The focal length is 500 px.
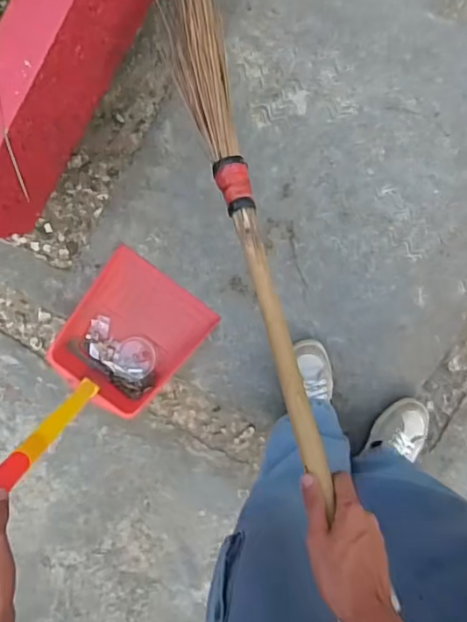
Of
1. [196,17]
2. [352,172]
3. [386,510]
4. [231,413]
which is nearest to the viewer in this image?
[196,17]

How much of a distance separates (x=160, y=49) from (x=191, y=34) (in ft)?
1.184

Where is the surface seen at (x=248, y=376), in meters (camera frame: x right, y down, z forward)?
(0.035, 0.142, 1.176)

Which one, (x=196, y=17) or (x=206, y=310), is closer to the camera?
(x=196, y=17)

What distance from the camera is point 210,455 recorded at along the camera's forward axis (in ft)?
4.013

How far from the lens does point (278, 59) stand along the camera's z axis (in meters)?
1.022

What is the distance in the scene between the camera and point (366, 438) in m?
1.164

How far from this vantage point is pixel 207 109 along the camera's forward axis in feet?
2.242

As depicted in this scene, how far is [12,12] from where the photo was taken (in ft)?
2.086

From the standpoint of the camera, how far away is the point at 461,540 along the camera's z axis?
0.695m

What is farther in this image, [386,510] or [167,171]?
[167,171]

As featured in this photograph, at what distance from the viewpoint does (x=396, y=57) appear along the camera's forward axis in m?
1.013

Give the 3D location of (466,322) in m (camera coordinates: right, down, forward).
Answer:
(0.520, 0.021, 1.124)

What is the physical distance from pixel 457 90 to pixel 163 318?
81.1 centimetres

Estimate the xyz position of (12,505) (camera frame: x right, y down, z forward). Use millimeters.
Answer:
(-527, 453, 1275)

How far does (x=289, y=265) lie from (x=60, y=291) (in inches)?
20.74

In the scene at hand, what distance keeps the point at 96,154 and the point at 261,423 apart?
28.17 inches

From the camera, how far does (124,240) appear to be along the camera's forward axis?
1.108 m

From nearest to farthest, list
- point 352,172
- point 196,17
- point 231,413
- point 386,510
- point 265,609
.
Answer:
point 265,609 < point 196,17 < point 386,510 < point 352,172 < point 231,413

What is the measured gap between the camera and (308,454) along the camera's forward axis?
23.18 inches

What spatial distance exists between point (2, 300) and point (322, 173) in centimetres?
78.1

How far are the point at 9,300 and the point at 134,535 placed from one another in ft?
2.052
